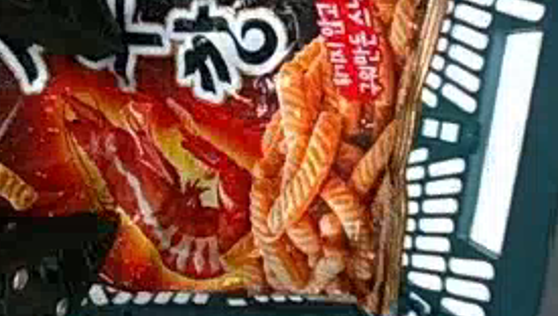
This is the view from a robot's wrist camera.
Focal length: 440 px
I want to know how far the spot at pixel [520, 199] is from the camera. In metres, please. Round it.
Its depth is about 0.16 metres.
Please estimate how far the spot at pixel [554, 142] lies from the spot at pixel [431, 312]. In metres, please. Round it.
Straight line: 0.10 metres.
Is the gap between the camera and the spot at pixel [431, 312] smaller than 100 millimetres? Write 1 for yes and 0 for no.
0
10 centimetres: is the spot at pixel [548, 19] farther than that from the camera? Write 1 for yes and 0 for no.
1
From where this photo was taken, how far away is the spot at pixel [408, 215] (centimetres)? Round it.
Somewhere near 22 centimetres.
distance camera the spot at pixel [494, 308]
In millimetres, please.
173 millimetres.
